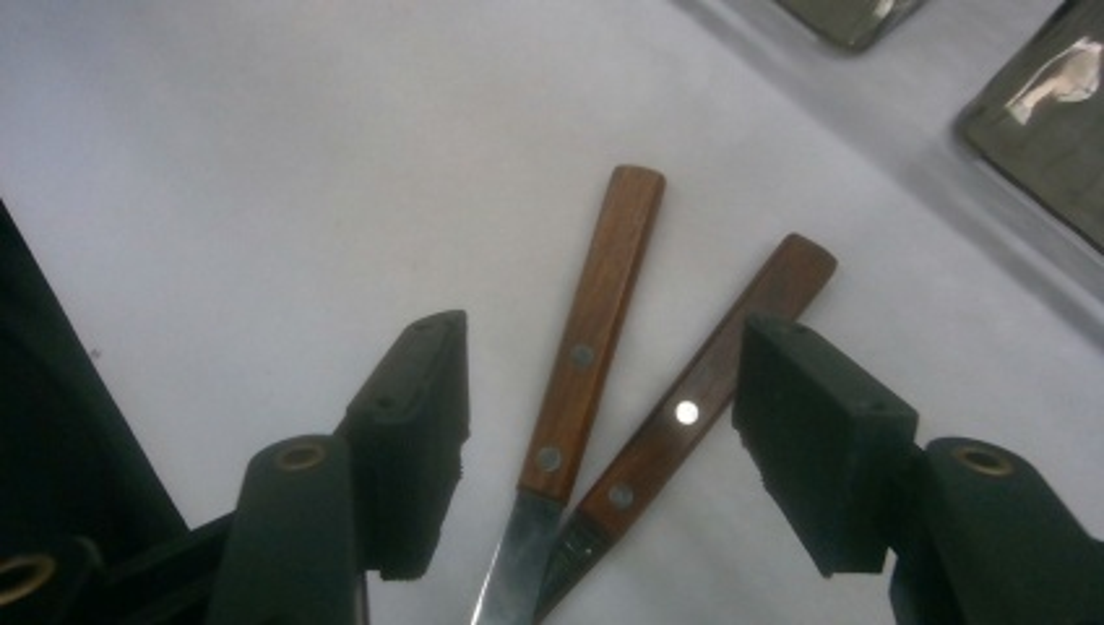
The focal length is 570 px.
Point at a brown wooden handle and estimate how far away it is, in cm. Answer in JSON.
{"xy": [631, 204], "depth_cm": 16.3}
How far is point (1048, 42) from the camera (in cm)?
14.2
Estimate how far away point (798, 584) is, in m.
0.140
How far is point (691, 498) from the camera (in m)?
0.147
